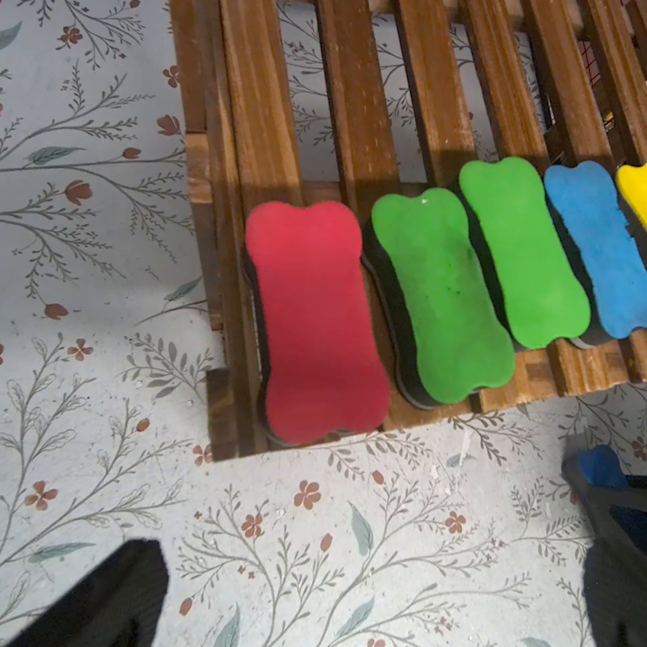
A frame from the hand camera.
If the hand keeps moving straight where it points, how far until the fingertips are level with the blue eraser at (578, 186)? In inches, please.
Roughly 4.8 inches.
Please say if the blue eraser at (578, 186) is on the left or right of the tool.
My answer: right.
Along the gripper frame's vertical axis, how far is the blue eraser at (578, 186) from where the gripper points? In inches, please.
It's 1.8 inches up.
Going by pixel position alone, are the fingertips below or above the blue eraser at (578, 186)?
The fingertips appear below the blue eraser at (578, 186) in the image.
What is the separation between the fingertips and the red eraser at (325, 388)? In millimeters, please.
Estimated at 45 millimeters.
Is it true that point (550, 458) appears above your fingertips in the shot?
Yes.
